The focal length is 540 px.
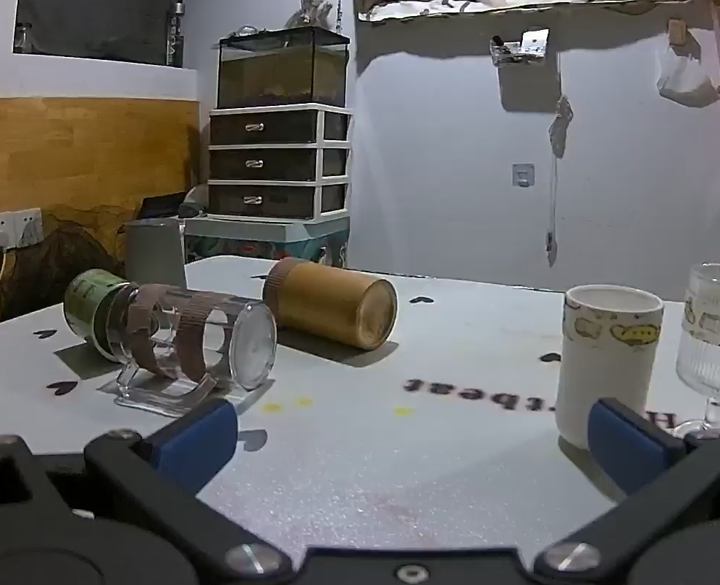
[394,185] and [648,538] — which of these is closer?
[648,538]

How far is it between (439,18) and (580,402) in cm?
120.1

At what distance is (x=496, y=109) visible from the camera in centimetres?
125.0

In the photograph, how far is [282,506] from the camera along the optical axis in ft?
0.94

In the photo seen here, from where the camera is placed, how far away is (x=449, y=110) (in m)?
1.30

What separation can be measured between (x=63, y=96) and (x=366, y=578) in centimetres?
144.4

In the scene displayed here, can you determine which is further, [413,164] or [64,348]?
[413,164]

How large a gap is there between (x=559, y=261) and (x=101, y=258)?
1.06 m

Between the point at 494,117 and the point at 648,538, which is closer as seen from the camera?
the point at 648,538

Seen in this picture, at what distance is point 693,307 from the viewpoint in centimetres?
28.9

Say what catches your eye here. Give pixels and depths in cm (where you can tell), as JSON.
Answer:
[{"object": "clear cup", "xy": [200, 344]}, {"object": "upright white cup", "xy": [607, 366], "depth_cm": 29.7}]

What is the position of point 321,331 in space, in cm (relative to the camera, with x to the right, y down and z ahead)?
(-3.7, 3.8, 51.9)

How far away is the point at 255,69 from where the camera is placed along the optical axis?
132.7cm

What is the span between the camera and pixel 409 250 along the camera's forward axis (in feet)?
4.71

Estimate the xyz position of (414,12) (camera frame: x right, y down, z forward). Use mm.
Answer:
(124, -700, 1233)

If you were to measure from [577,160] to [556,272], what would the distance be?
28.1cm

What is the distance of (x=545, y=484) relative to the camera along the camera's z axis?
296 millimetres

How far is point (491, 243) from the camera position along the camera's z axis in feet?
4.39
